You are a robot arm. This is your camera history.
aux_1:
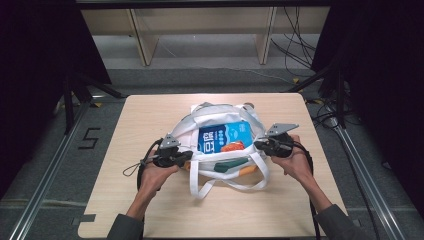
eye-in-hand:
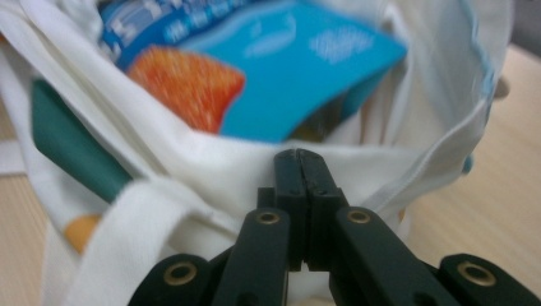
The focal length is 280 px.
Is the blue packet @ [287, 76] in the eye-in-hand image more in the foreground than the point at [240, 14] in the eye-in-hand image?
yep
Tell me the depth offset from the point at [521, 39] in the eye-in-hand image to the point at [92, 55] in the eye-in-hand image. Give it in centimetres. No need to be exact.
-143 cm
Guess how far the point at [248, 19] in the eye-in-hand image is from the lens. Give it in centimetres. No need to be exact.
16 cm
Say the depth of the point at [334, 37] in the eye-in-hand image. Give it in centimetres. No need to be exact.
15 cm
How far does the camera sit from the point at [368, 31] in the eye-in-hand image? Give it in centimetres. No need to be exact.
15 cm
